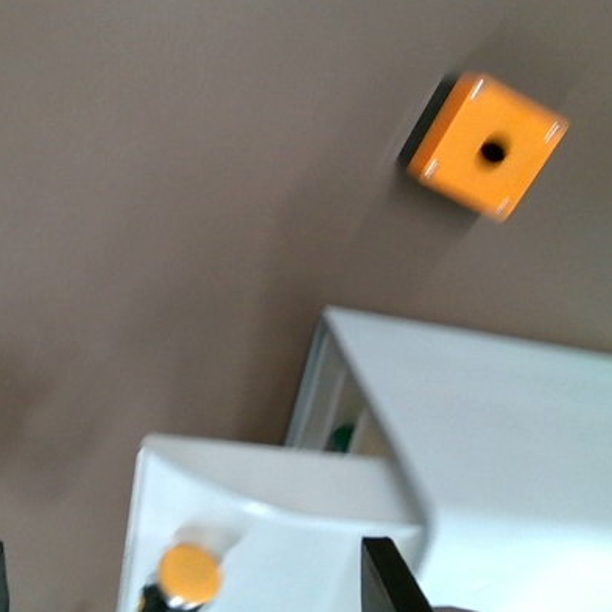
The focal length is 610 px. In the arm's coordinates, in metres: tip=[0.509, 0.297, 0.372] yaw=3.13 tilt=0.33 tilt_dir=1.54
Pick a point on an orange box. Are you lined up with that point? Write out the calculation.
Orange box: pixel (491, 137)
Where the gripper would land: (206, 208)
Gap right in the image ≈ 0.206 m
Gap up in the image ≈ 0.063 m
Image right, in the arm's axes = (cos(yaw), sin(yaw)) = (cos(3.13), sin(3.13)) = (-1.000, 0.012)
Image up, in the arm's axes = (-sin(yaw), cos(yaw)) = (-0.012, -1.000)
Move = gap right · image right + gap up · image up = 0.206 · (-1.000, 0.012) + 0.063 · (-0.012, -1.000) = (-0.207, -0.061) m
Goal = tip + move = (0.509, 0.297) + (-0.207, -0.061) = (0.302, 0.236) m
Distance to move = √((-0.207)² + (-0.061)²) = 0.216 m
Lined up (within 0.02 m)? 0.216 ≥ 0.02, so no
